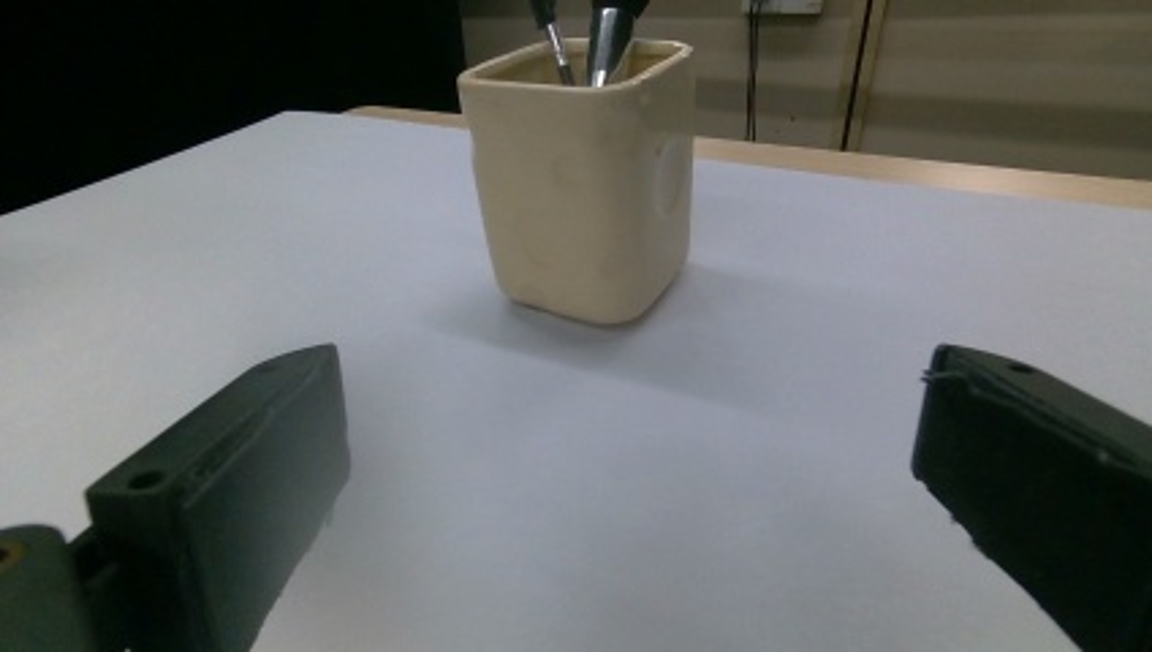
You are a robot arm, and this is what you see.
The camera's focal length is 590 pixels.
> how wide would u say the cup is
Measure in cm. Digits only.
9.4
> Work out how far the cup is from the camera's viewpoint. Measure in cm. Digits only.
22.4
